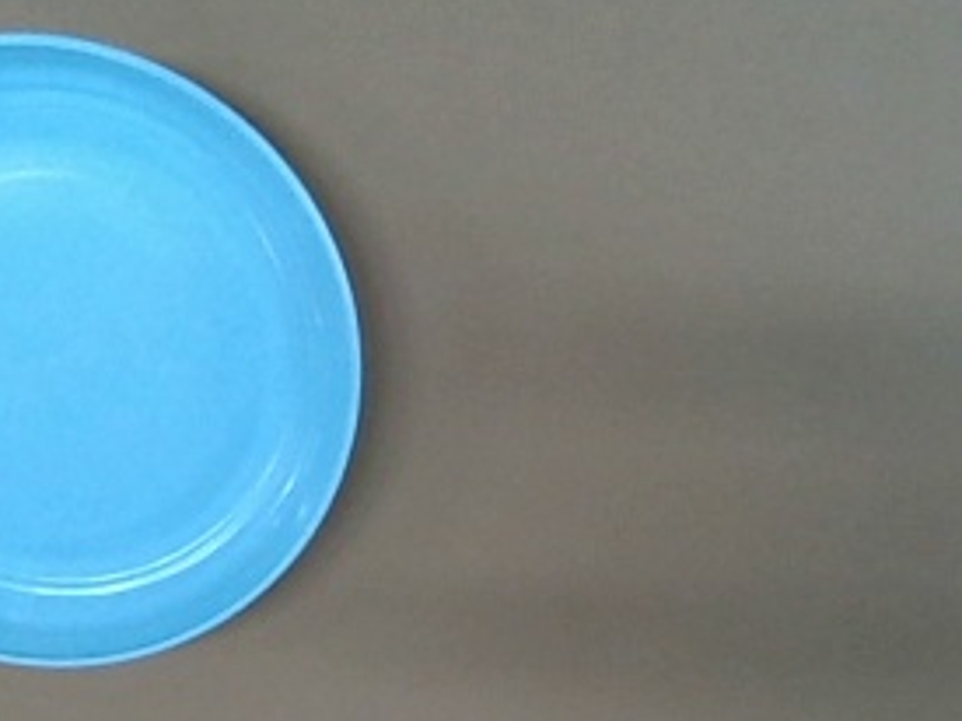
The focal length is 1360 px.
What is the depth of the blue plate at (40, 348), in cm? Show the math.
Real size ≈ 19.7 cm
Edges: (40, 36), (40, 663)
Size in pixels = 663 − 36 = 627 px
Depth = focal length × real size ÷ size in pixels = 1360 × 19.7 ÷ 627 = 42.7 cm
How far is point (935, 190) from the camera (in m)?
0.419
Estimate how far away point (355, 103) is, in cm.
41.2
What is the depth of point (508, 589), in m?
0.465
